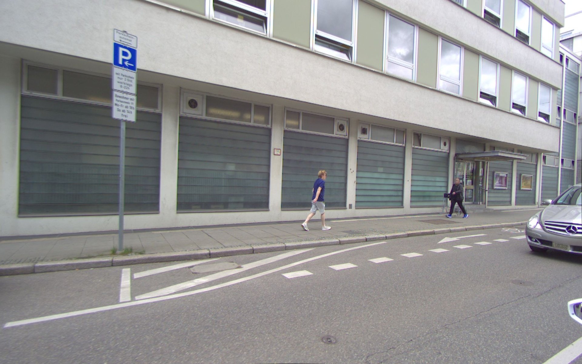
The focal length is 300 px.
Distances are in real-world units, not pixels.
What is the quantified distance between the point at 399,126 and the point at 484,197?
804 centimetres

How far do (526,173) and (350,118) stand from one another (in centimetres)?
1584

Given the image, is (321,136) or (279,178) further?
(321,136)

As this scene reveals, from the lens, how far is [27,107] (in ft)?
22.2

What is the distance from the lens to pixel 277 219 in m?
9.94

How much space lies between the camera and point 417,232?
9.12m

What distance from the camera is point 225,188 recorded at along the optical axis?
944 cm

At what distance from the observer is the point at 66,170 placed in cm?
718

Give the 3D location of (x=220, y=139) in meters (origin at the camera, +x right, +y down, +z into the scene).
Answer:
(-2.23, -1.31, 9.13)

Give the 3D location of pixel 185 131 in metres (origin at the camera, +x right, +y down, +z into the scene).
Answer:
(-3.10, -1.45, 8.56)

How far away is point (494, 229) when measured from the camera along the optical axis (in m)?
10.2

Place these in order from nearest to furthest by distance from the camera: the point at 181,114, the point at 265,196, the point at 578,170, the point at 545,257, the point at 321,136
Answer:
the point at 545,257 < the point at 181,114 < the point at 265,196 < the point at 321,136 < the point at 578,170

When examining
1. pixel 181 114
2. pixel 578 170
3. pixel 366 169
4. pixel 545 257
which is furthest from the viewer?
pixel 578 170

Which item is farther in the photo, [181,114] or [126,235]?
[181,114]

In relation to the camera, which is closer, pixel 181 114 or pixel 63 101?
pixel 63 101

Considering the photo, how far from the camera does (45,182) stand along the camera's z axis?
702cm

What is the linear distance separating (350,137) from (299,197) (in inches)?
123

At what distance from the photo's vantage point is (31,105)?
6806 millimetres

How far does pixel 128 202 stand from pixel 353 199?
7.99 m

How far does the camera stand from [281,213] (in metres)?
10.2

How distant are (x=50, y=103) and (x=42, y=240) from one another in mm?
3068

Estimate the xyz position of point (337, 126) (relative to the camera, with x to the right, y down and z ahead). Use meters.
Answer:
(1.69, -2.15, 11.48)

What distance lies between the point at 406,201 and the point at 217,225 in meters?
8.90
